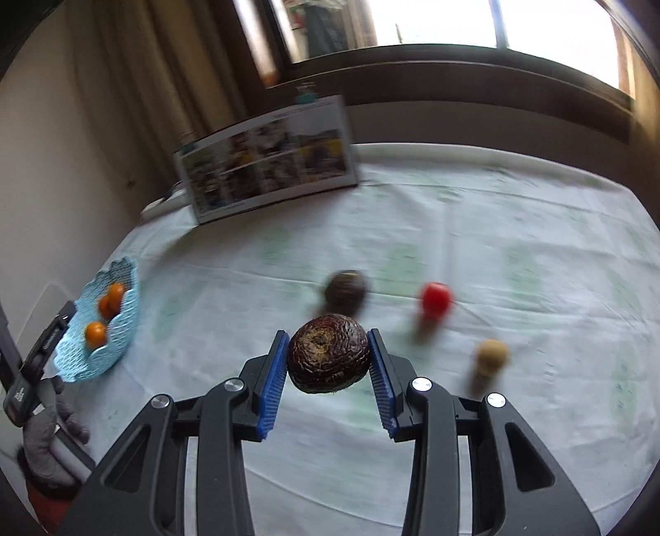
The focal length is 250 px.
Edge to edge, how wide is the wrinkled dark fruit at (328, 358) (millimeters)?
Measured across, the wrinkled dark fruit at (328, 358) comes to 34 millimeters.
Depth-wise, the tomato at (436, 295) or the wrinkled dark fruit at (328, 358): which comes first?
For the tomato at (436, 295) versus the wrinkled dark fruit at (328, 358), closer to the camera is the wrinkled dark fruit.
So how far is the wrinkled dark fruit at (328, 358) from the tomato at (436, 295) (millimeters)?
Going straight from the wrinkled dark fruit at (328, 358) to the tomato at (436, 295) covers 115 millimeters.
